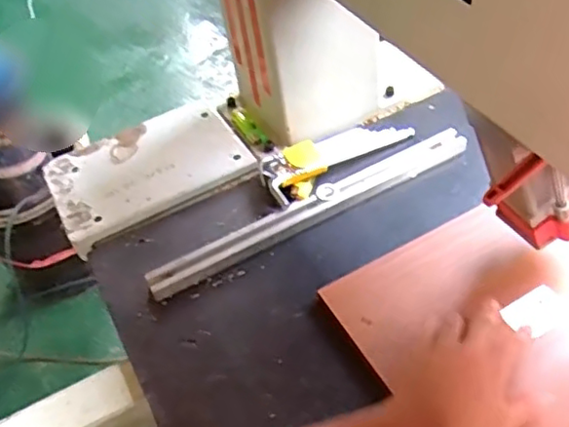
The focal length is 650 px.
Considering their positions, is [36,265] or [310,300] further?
[36,265]

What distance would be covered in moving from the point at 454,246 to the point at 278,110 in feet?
0.942

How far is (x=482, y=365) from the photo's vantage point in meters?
0.534

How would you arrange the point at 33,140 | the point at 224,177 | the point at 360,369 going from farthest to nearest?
1. the point at 33,140
2. the point at 224,177
3. the point at 360,369

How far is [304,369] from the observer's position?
2.192 ft

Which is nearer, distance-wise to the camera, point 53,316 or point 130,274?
point 130,274

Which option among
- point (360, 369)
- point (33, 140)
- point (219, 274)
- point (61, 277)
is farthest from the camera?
point (61, 277)

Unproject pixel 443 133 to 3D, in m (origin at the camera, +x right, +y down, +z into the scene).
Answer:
(0.211, -0.107, 0.851)

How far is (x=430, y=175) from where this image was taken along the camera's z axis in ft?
2.670

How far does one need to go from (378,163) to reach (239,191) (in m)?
0.183

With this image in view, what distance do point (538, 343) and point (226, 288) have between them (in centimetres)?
33.7

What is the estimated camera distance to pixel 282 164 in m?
0.819

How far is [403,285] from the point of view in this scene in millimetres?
681

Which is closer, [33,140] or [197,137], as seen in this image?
[197,137]

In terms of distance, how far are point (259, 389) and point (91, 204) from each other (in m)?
0.347

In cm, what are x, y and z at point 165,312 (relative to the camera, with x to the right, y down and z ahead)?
(-13.4, 11.2, 73.3)

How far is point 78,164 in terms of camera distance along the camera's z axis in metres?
0.906

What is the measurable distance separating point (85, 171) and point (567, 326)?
2.092 ft

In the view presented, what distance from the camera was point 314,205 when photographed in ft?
2.588

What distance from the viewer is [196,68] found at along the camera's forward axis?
2660 millimetres

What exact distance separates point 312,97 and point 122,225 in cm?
29.3

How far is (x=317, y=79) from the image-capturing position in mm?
819

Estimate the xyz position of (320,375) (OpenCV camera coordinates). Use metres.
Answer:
(0.037, 0.167, 0.664)
